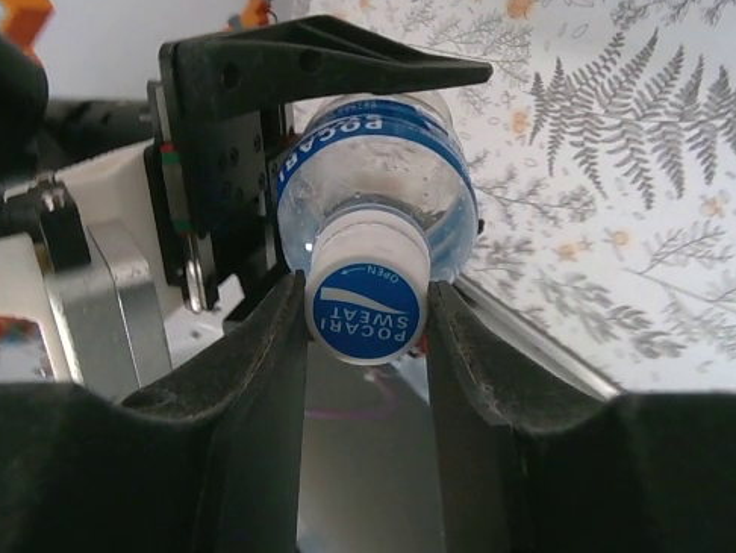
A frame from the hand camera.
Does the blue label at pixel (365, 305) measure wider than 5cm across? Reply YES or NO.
NO

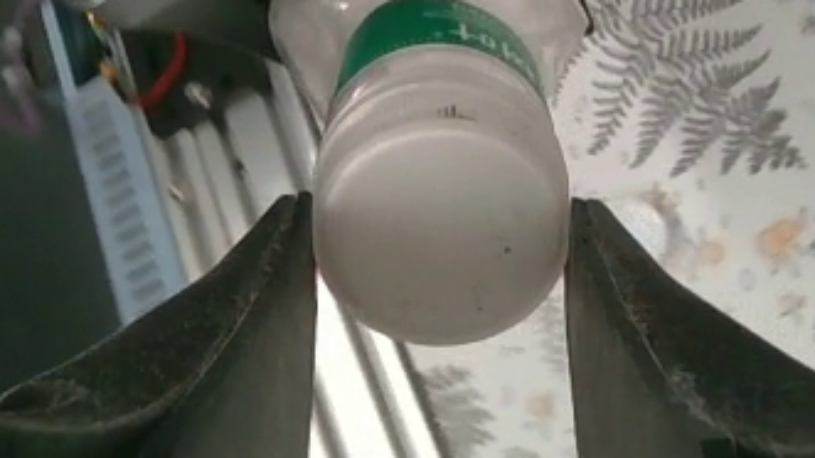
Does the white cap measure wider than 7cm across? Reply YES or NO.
NO

